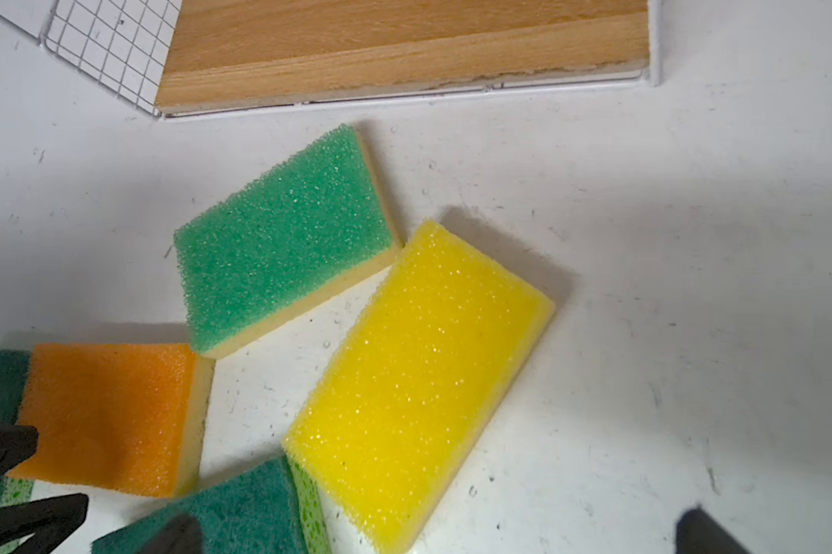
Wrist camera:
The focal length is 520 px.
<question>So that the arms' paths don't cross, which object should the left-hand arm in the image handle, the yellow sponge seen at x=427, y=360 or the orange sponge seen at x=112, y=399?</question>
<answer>the orange sponge</answer>
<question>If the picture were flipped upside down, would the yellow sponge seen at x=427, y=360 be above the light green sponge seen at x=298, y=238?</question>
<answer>yes</answer>
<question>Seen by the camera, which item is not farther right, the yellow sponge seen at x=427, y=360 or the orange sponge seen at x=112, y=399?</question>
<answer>the orange sponge</answer>
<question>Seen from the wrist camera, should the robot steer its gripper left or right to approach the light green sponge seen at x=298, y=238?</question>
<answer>left</answer>
